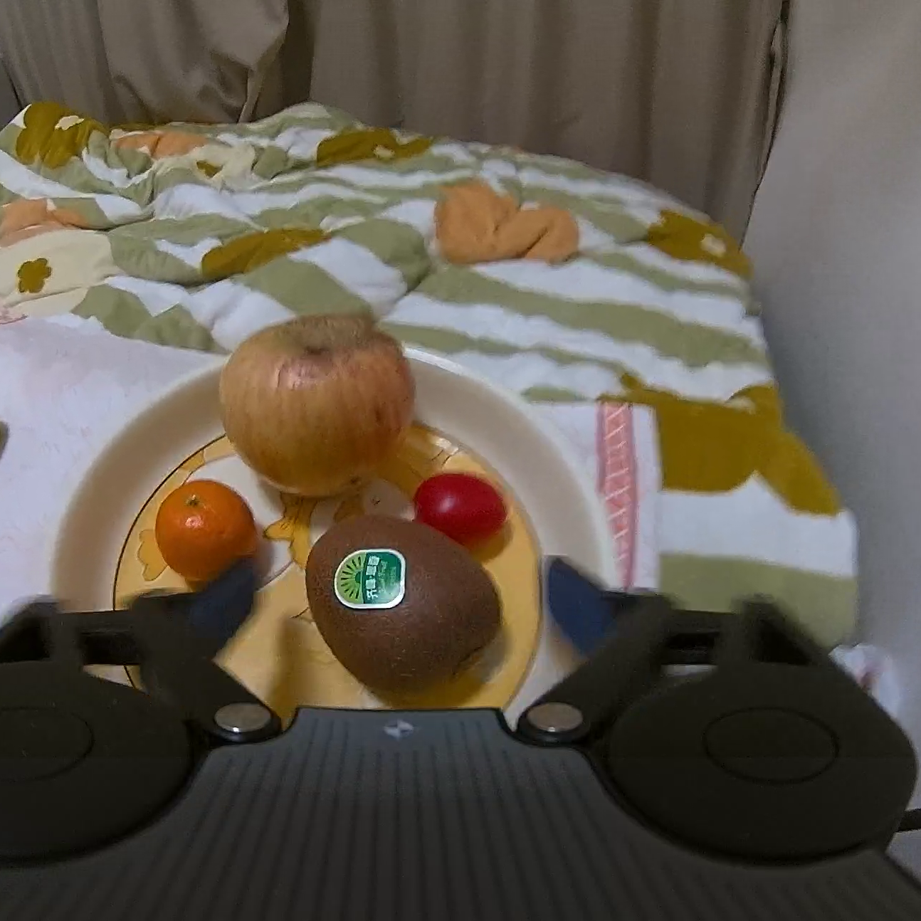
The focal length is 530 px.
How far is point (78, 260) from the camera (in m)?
0.676
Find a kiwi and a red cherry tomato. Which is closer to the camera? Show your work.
Kiwi: at (403, 640), depth ~ 13.7 cm
Red cherry tomato: at (462, 505), depth ~ 18.5 cm
Depths: 13.7 < 18.5
Closer: kiwi
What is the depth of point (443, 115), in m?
1.128
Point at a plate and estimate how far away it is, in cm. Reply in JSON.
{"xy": [470, 425], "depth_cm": 22.2}
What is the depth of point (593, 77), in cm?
93.9
